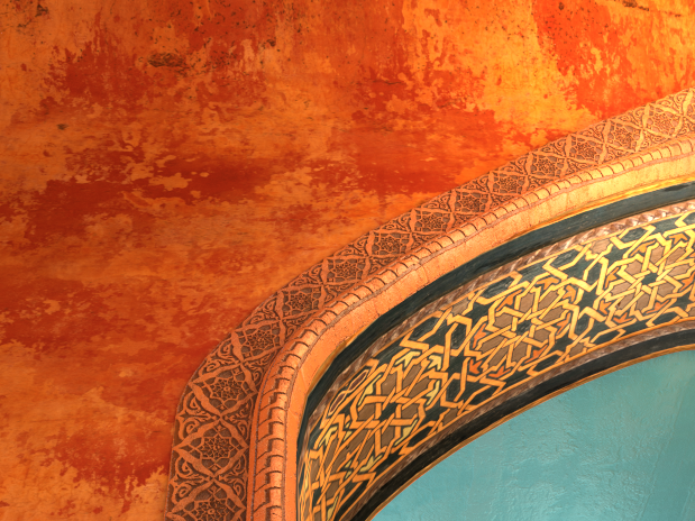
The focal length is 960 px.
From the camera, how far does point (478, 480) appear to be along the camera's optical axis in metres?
5.28

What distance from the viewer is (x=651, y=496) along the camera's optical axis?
18.0ft

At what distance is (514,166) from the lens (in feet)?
12.1

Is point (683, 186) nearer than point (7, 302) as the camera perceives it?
No

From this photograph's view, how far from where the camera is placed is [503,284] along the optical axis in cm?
362

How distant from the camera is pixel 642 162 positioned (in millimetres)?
3652

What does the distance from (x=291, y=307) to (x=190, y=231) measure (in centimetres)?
49

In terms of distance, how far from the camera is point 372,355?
129 inches

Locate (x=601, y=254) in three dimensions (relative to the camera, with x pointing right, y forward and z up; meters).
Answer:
(1.00, 3.85, 0.04)

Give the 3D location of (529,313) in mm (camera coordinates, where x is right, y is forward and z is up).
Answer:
(702, 3841, -202)

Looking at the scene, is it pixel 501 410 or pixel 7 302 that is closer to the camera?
pixel 7 302

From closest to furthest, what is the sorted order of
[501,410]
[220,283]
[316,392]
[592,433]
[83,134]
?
[316,392] → [220,283] → [83,134] → [501,410] → [592,433]

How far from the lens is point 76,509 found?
2.58m

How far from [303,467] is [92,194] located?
1188 millimetres

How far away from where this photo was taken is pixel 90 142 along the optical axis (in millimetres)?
3737

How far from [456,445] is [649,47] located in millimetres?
1863

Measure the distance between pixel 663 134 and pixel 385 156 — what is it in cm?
109

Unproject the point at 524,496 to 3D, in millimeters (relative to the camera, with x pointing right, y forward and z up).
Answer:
(983, 5404, -1350)

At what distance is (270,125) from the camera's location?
150 inches

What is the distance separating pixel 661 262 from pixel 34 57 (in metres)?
2.46

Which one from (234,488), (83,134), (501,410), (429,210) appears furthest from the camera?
(501,410)

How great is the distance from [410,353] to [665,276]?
4.54 feet

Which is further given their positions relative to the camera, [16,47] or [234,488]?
[16,47]
